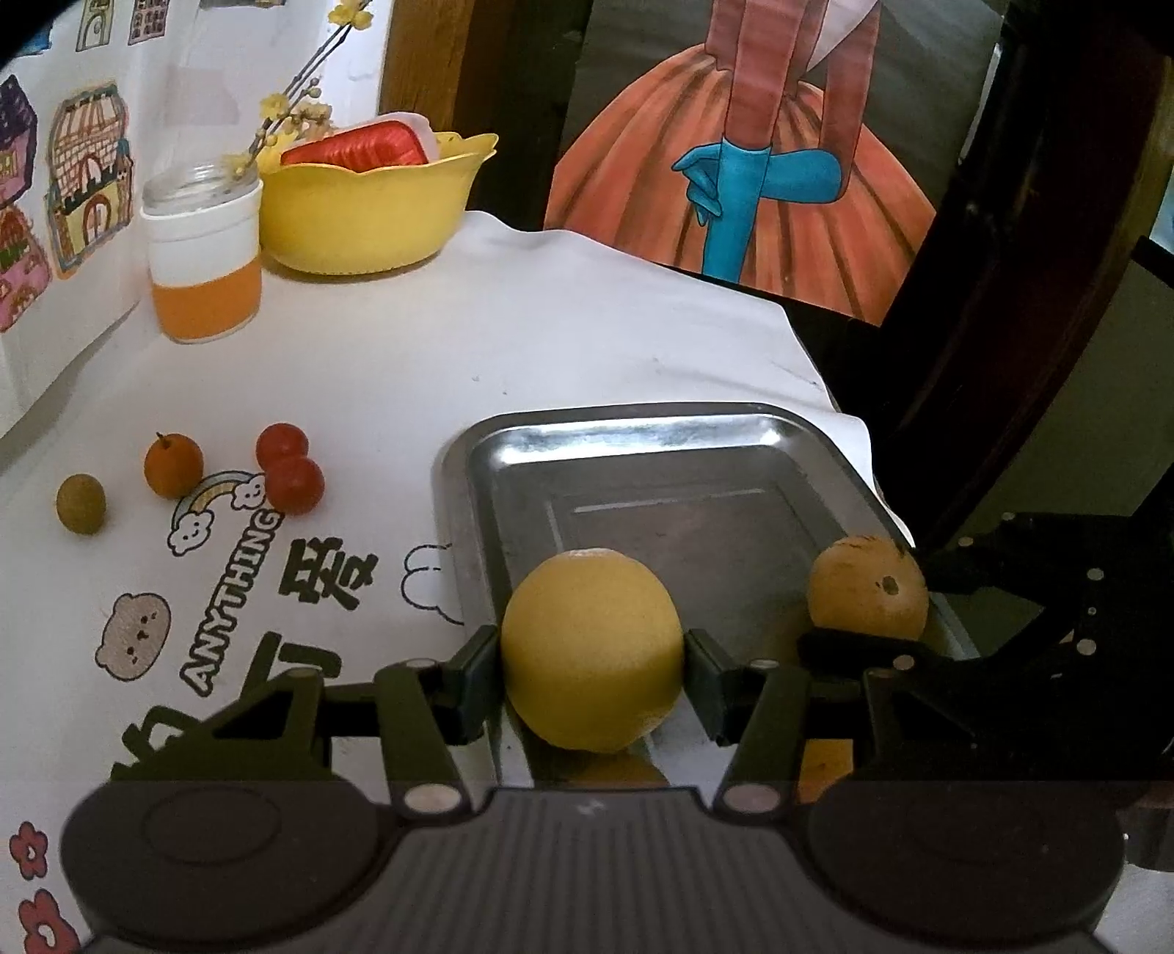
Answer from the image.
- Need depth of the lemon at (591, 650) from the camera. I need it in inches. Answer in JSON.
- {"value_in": 5.1}
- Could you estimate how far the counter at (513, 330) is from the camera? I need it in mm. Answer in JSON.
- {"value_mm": 345}
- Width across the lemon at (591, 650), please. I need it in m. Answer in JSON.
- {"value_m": 0.047}
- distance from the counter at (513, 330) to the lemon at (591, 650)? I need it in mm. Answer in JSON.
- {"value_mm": 270}
